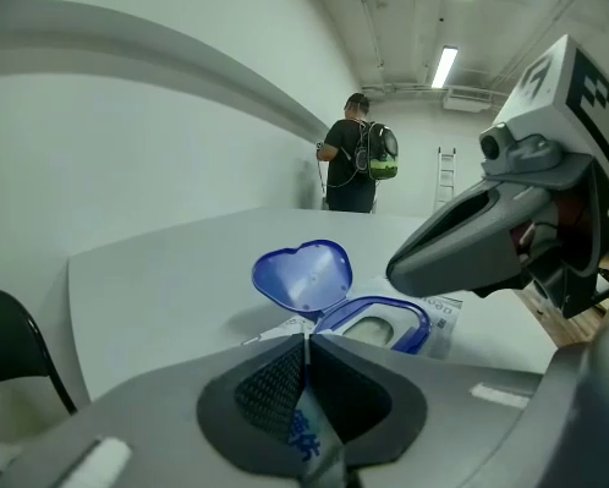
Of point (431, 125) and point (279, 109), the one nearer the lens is point (279, 109).
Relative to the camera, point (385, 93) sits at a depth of 10.6 ft.
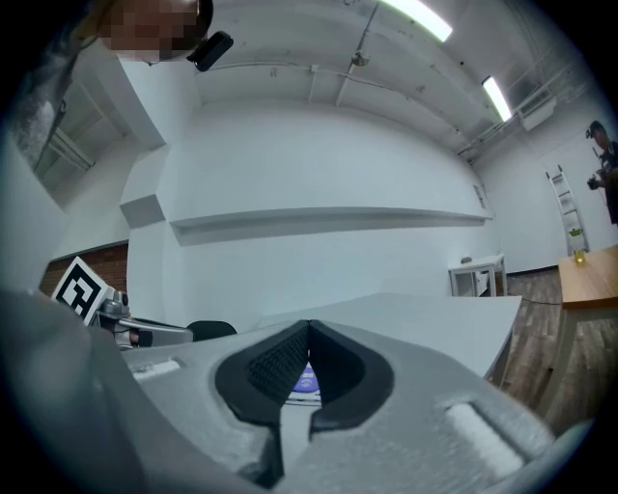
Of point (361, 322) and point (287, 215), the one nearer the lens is point (361, 322).
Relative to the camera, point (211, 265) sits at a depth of 3.0 ft.
